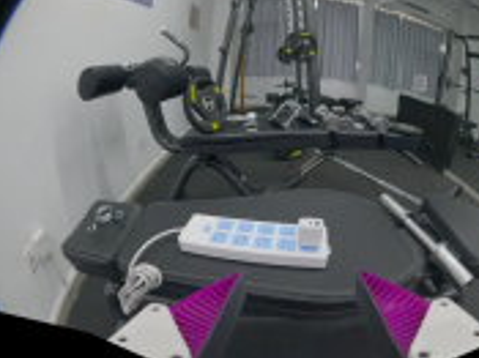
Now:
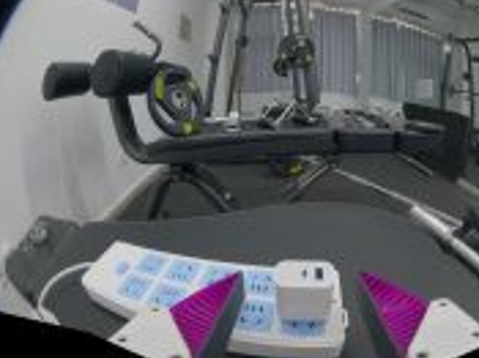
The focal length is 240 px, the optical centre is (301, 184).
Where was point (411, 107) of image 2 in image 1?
[406, 100]
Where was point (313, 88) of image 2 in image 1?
[314, 79]
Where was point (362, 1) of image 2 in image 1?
out of view
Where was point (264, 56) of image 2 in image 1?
[268, 42]
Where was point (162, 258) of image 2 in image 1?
[231, 223]
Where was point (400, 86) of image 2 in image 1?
[399, 76]
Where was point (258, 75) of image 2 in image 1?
[261, 59]
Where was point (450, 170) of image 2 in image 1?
[437, 162]
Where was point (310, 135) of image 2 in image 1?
[311, 135]
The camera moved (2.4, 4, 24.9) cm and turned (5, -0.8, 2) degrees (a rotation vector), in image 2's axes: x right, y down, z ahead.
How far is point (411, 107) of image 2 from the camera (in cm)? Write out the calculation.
Same point in image 1: (406, 100)
Lens distortion: too large to triangulate
Depth by eye ≈ 271.5 cm
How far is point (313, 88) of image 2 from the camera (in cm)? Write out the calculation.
Same point in image 1: (314, 79)
Lens distortion: too large to triangulate
Depth by eye ≈ 206.3 cm
